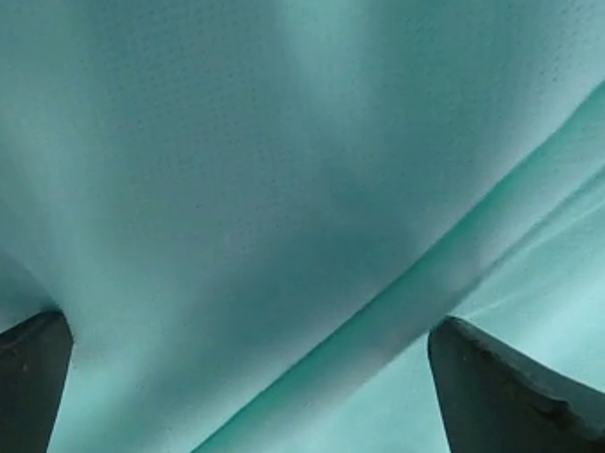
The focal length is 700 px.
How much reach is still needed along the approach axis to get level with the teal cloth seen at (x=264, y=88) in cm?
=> around 1.0 cm
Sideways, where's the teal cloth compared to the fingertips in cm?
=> right 0.4 cm
